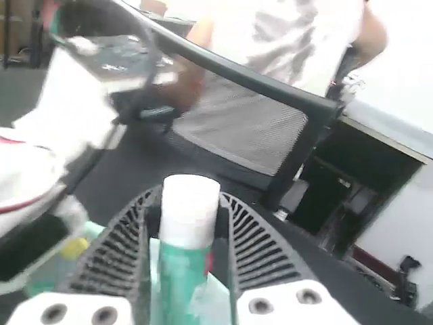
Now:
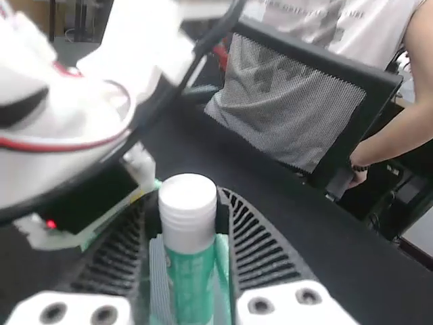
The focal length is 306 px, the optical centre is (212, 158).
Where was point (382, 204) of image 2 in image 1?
[337, 215]
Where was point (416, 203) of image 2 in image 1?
[366, 212]
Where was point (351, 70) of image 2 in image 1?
[292, 97]
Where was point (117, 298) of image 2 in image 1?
on the gripper
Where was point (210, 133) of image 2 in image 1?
[165, 156]
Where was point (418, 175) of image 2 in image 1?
[366, 185]
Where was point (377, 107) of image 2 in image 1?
[317, 129]
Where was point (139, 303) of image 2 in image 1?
on the gripper
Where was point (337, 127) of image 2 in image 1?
[284, 147]
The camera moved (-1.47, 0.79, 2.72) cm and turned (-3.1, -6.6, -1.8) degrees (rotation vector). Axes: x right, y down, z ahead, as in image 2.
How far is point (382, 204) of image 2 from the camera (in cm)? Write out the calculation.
Same point in image 1: (337, 215)
Lens distortion: small
Without the rotation = (337, 215) rotated by (3.1, 6.6, 1.8) degrees = (377, 205)
Parallax in x = 377 - 382 = -5 px, too small to triangulate
Depth: about 170.7 cm
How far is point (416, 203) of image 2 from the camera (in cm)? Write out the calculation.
Same point in image 1: (366, 212)
Lens distortion: small
Without the rotation = (366, 212) rotated by (3.1, 6.6, 1.8) degrees = (410, 204)
Parallax in x = 410 - 416 = -6 px, too small to triangulate
Depth: about 157.9 cm
